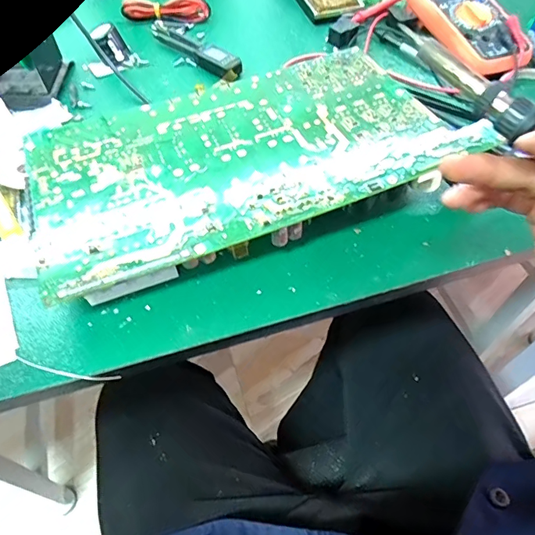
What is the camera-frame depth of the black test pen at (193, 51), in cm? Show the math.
Opposite edges: (151, 29), (241, 74)
True span parallel to the image plane ≈ 12.1 cm
Apparent span = √((241 - 151)² + (74 - 29)²) = 101 px
Focal length ≈ 450 px
Distance = focal length × true span / apparent span = 450 × 12.1 / 101 = 53.9 cm
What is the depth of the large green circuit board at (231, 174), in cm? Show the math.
Opposite edges: (35, 258), (490, 123)
True span parallel to the image plane ≈ 41.9 cm
Apparent span = √((490 - 35)² + (258 - 123)²) = 475 px
Distance = focal length × true span / apparent span = 450 × 41.9 / 475 = 39.7 cm
